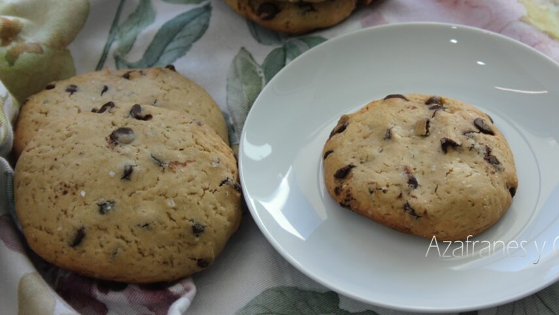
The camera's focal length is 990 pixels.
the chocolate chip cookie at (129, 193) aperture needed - 8.8 cm
